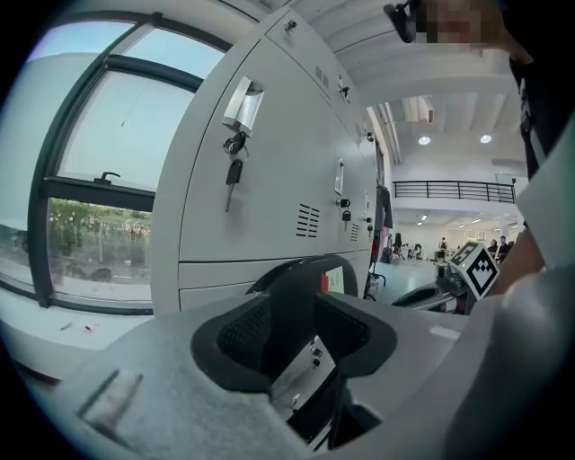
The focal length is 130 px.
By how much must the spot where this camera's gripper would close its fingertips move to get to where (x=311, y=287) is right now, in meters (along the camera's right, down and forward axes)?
(0.029, 0.052, 0.106)

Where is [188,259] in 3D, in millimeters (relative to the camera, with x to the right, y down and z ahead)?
(-102, 35, 116)

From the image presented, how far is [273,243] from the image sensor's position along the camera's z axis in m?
0.20

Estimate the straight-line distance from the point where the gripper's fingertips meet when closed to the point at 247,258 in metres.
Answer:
0.08

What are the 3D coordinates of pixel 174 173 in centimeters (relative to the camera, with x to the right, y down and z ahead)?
(-10.9, -4.9, 10.1)

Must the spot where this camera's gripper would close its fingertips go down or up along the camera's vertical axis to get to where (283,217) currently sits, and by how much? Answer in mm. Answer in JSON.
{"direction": "up", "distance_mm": 65}

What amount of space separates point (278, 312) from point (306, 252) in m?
0.12

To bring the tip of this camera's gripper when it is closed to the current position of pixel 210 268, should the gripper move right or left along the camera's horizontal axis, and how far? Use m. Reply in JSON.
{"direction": "left", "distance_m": 0.095}

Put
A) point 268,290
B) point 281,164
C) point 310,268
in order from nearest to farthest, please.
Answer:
1. point 268,290
2. point 281,164
3. point 310,268

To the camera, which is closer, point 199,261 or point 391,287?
point 199,261

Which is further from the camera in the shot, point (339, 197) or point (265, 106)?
point (339, 197)

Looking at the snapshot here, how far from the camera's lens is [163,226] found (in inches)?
3.88

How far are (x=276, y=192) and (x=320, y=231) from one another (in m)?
0.14

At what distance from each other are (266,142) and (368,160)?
2.059 ft

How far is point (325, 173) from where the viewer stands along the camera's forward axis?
0.955 feet

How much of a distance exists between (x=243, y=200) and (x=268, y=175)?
52 millimetres

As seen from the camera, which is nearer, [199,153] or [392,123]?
[199,153]

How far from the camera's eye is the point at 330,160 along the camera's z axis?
30.3 centimetres

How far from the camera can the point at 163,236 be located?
99mm

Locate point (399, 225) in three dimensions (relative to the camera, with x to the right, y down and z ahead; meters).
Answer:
(5.477, 0.002, 5.673)

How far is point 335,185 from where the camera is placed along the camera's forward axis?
32.9 cm

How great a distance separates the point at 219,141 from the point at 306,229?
0.20 m

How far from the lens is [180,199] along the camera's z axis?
10.8 cm

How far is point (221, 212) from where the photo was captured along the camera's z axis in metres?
0.14

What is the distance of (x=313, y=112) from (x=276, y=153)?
167 mm

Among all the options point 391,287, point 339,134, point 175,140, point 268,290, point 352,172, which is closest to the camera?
point 175,140

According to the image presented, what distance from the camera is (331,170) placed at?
31.1 centimetres
